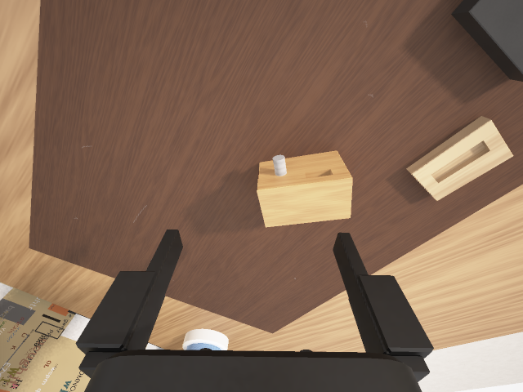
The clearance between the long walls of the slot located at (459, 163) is 14 millimetres.
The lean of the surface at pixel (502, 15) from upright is 90°.
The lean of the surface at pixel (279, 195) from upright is 90°.
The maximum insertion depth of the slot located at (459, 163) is 5 millimetres.
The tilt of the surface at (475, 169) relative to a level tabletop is 0°.
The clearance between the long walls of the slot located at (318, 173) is 9 millimetres.
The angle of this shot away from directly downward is 36°.
